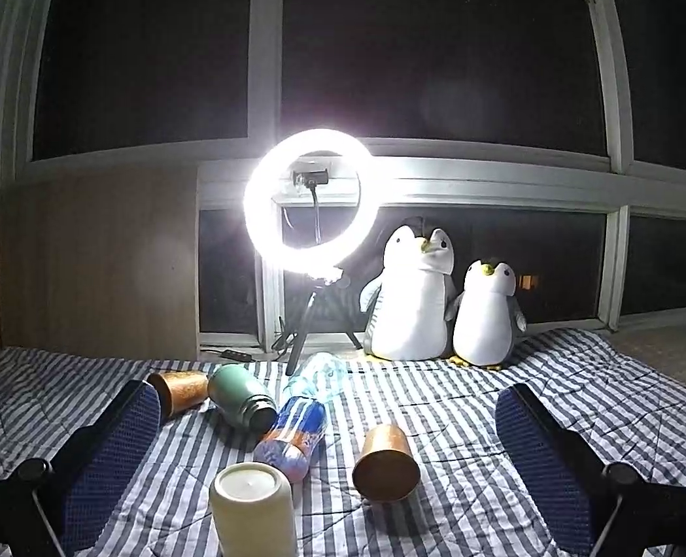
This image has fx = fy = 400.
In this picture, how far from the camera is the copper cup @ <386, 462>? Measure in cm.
40.8 cm

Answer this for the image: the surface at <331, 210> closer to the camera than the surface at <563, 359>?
no

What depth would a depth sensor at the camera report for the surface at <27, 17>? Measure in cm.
66.9 cm

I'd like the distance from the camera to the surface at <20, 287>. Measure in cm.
75.5 cm

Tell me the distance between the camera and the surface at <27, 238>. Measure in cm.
75.6 cm

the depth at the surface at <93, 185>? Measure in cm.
76.6 cm

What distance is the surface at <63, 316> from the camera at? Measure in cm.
76.1 cm

